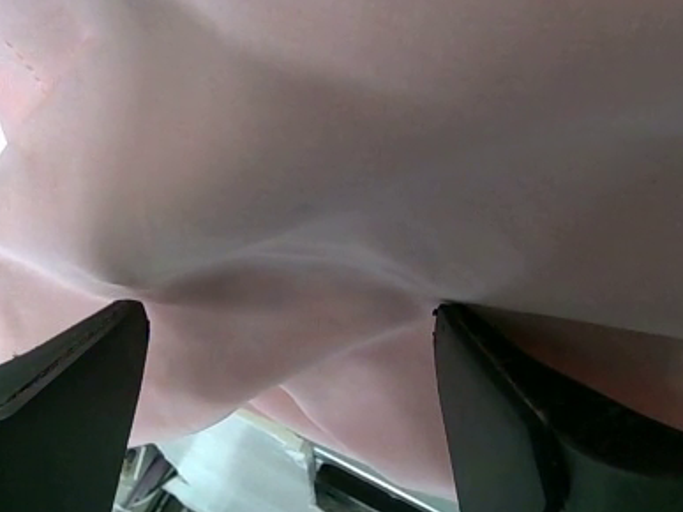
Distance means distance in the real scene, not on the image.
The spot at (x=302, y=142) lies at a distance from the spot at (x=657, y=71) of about 0.05 m.
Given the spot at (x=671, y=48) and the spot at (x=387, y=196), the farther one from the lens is the spot at (x=387, y=196).
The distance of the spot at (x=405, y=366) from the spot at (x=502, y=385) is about 0.06 m.
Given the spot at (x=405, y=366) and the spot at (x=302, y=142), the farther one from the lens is the spot at (x=405, y=366).
